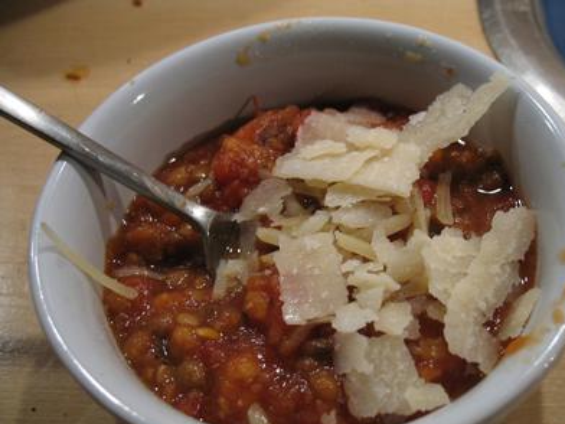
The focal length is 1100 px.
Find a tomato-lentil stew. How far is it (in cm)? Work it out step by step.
Pixel: (251, 315)
Endpoints: (117, 332), (532, 245)
Apparent span = sqrt((532 - 117)**2 + (332 - 245)**2) = 424 px
Real span ~ 9.3 cm
Depth = focal length * real span / apparent span = 1100 * 9.3 / 424 = 24.1 cm
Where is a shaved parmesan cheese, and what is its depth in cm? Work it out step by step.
Pixel: (487, 287)
Endpoints: (460, 356), (518, 208)
Apparent span = sqrt((518 - 460)**2 + (356 - 208)**2) = 159 px
Real span ~ 3.3 cm
Depth = focal length * real span / apparent span = 1100 * 3.3 / 159 = 22.8 cm
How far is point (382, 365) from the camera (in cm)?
22.1
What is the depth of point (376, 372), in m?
0.22
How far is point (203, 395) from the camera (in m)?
0.23
